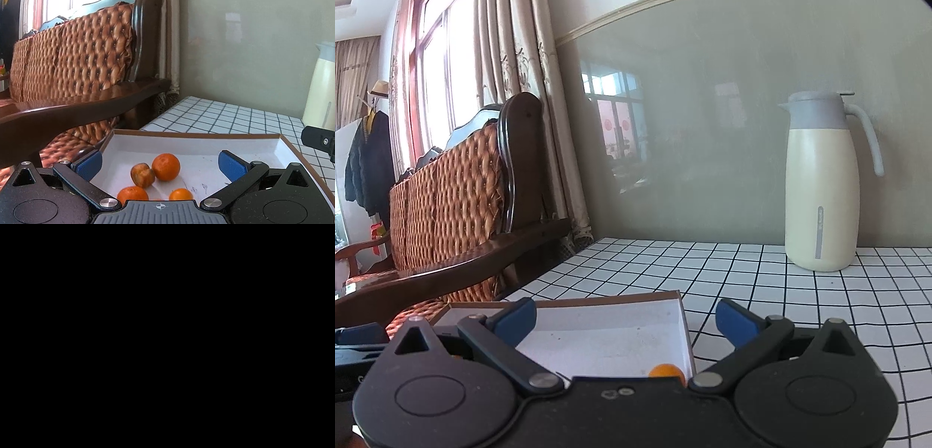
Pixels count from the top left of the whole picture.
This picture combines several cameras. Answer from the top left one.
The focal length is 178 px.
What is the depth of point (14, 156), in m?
0.202
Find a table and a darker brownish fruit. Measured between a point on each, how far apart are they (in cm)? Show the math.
Table: at (232, 117), depth ≈ 48.3 cm
Darker brownish fruit: at (142, 175), depth ≈ 23.2 cm
Offset in the image plane ≈ 23.9 cm
Depth offset = 48.3 − 23.2 = 25.1 cm
Distance = √(offset in the image plane² + depth offset²) = √(23.9² + 25.1²) = 34.7 cm
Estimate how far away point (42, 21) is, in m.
1.312
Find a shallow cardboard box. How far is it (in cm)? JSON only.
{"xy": [286, 144], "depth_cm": 26.8}
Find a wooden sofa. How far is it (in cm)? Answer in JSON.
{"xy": [78, 58], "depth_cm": 65.7}
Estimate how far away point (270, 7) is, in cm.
44.6
